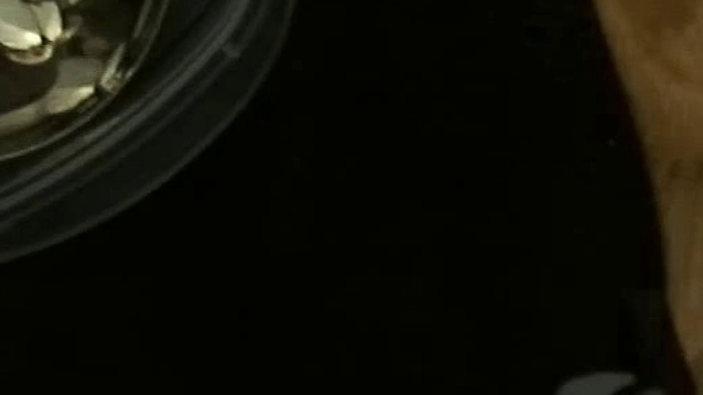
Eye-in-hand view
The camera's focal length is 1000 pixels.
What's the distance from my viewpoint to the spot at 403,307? Approx. 352 millimetres.
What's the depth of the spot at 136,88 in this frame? Approx. 260 millimetres.
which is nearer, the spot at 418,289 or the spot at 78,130 The spot at 78,130.
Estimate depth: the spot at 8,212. Approx. 250 millimetres.
